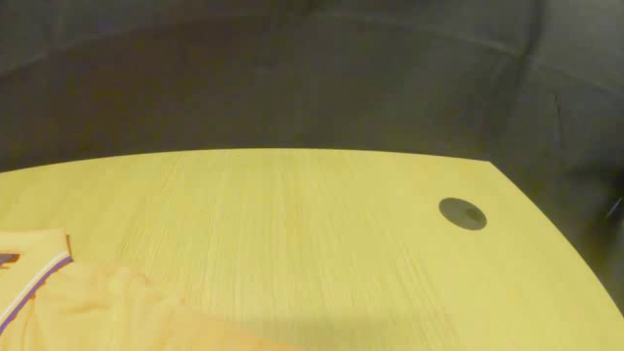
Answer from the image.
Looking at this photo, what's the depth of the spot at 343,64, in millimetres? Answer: 352 mm
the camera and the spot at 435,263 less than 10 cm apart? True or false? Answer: false
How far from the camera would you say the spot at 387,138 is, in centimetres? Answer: 40.0 cm
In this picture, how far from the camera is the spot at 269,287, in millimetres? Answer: 184 mm
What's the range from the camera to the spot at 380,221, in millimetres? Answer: 259 mm
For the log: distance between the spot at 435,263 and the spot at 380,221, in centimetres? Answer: 6.3 cm
